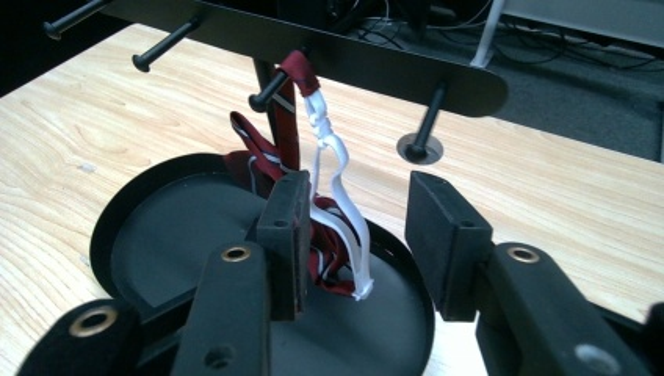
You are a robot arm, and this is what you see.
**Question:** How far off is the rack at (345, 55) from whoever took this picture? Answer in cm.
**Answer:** It's roughly 15.2cm from the lens.

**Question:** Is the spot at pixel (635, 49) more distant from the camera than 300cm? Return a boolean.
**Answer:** False

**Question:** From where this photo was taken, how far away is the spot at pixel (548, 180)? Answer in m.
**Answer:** 0.331m or so.

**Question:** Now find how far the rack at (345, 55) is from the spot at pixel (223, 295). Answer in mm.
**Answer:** Close to 125mm.

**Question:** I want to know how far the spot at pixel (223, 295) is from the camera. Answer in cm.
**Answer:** Approximately 5.8cm.

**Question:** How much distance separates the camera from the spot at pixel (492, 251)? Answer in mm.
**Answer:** It's 71mm away.

